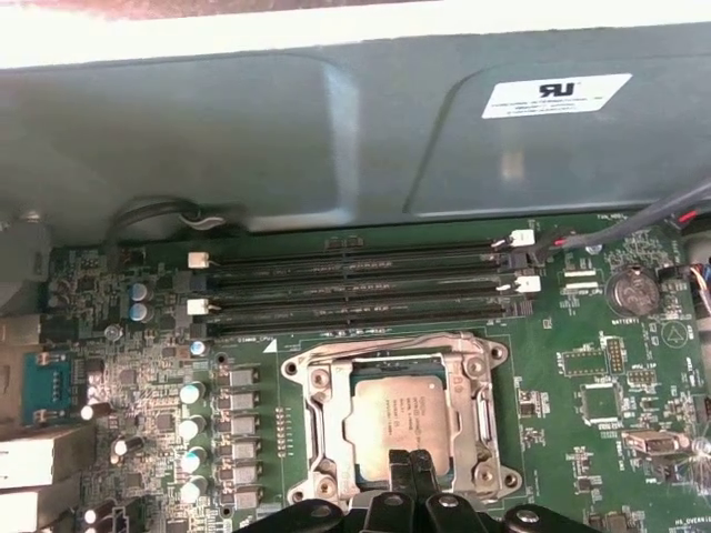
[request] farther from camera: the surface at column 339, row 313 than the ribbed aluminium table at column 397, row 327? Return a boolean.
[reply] I don't see any ribbed aluminium table in this image.
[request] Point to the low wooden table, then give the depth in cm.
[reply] I can't answer that: there isn't a low wooden table in the photo.
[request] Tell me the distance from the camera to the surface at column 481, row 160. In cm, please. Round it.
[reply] Roughly 14 centimeters
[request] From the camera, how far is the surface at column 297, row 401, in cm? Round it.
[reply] Roughly 20 centimeters
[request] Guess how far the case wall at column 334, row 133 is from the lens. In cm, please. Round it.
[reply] Roughly 12 centimeters
